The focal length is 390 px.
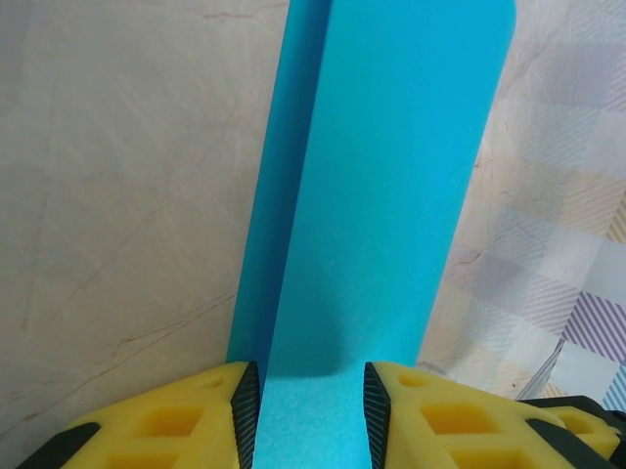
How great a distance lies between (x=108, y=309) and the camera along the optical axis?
64 millimetres

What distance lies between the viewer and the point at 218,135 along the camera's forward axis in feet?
0.221

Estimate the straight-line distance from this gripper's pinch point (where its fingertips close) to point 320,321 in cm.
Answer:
1.9

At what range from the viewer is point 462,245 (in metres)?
0.165

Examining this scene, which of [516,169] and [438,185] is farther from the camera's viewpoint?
[516,169]

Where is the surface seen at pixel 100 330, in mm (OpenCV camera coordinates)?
(-35, 16, 65)

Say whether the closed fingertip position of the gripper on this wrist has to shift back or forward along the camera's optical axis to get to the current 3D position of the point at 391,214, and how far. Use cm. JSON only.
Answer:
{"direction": "forward", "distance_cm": 2.2}

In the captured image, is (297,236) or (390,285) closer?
(297,236)

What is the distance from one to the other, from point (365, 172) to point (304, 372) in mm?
60

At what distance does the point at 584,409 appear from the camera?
0.545 feet

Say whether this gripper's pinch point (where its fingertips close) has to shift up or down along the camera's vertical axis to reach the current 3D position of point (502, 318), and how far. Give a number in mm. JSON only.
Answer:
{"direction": "down", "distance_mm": 21}

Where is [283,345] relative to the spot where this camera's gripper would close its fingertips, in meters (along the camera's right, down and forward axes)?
(-0.007, -0.007, 0.007)

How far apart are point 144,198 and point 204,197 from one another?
0.43 inches

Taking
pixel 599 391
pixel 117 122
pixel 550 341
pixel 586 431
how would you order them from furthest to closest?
pixel 599 391 → pixel 550 341 → pixel 586 431 → pixel 117 122

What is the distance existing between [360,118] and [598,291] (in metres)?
0.651

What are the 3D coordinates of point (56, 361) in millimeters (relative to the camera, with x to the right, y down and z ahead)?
(-40, 20, 61)

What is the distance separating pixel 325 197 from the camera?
0.092 meters

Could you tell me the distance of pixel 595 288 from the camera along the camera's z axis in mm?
573

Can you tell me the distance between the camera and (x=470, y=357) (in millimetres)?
242

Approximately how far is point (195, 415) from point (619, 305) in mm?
685

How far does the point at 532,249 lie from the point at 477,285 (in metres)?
0.086

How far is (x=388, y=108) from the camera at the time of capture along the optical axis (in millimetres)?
97

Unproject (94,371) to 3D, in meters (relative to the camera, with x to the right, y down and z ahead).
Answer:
(-0.037, 0.024, 0.067)

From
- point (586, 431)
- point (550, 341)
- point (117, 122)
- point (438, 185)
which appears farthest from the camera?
point (550, 341)

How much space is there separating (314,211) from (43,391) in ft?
0.202

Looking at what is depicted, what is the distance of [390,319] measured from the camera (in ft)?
0.451

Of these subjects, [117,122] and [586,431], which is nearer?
[117,122]
